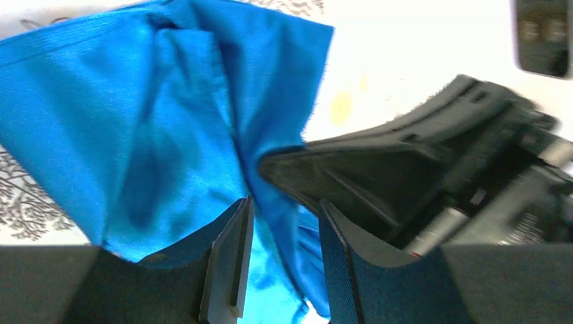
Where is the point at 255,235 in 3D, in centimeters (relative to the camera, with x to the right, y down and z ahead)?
(-2.3, 4.9, 20.2)

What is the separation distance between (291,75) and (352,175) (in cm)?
5.9

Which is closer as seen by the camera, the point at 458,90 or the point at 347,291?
the point at 347,291

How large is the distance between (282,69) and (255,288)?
16.1 centimetres

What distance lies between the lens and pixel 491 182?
0.129m

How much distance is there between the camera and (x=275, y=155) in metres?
0.157

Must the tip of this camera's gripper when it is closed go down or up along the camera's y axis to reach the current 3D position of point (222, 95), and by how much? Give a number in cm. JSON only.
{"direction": "up", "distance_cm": 5.4}

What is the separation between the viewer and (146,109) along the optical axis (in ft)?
0.416

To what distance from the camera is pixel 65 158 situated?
0.108 metres

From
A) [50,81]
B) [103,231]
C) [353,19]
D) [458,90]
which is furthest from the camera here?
[353,19]

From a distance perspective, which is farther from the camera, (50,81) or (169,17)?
(169,17)

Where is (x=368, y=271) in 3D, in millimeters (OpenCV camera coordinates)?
(15, 20, 55)

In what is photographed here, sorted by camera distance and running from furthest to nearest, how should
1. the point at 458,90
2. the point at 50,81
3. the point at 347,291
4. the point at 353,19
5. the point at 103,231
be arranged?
the point at 353,19 > the point at 458,90 > the point at 103,231 > the point at 50,81 > the point at 347,291

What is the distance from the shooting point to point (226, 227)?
101 mm

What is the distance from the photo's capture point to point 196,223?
15.9cm

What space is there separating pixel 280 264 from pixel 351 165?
0.365 ft

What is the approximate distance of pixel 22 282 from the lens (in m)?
0.032

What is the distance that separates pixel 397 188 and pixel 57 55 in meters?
0.152

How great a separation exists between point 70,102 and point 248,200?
0.081 metres

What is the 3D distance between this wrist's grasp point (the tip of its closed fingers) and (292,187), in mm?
14

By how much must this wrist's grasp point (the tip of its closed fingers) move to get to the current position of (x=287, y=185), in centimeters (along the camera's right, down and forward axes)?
(0.2, -0.7, 1.1)

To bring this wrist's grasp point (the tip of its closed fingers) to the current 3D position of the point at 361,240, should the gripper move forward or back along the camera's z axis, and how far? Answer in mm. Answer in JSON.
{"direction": "back", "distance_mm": 61}

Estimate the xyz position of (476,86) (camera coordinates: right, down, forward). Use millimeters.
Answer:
(88, -37, 134)

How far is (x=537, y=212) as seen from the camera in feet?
0.441

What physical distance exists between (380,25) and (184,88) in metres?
0.220

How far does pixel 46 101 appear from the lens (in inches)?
3.99
